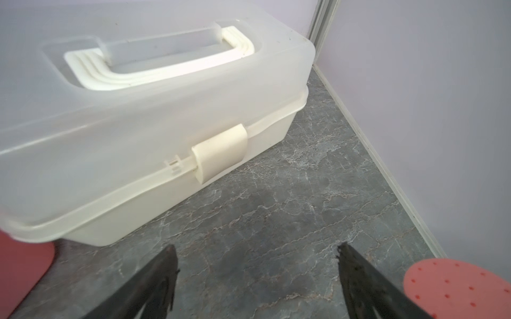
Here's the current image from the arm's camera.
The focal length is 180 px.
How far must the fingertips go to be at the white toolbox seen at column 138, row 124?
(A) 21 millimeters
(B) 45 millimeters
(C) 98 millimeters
C
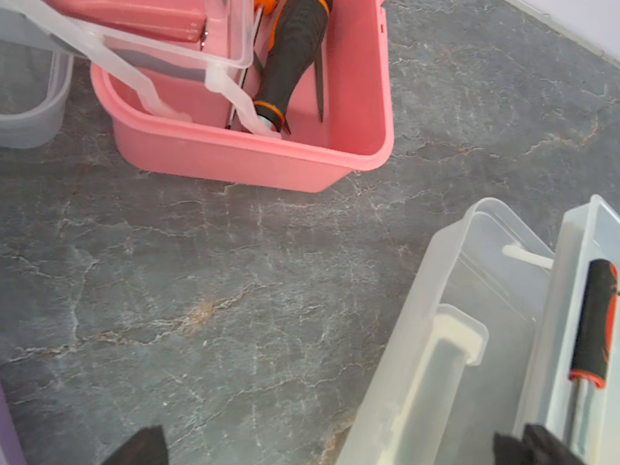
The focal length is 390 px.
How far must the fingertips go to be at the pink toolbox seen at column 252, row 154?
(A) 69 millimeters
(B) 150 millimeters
B
